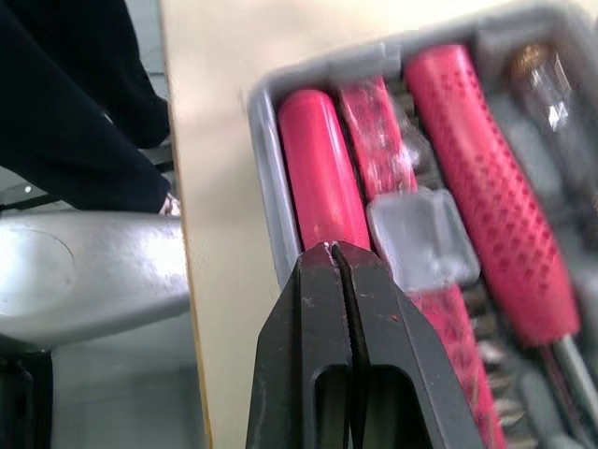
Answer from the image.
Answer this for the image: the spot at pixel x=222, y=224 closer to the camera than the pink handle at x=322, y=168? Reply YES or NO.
NO
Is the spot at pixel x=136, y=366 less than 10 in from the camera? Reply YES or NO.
NO
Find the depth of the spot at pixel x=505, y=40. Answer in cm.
13
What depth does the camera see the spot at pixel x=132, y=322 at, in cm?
27
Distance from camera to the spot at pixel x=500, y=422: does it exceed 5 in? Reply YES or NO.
NO
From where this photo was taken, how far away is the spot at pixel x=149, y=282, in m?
0.28
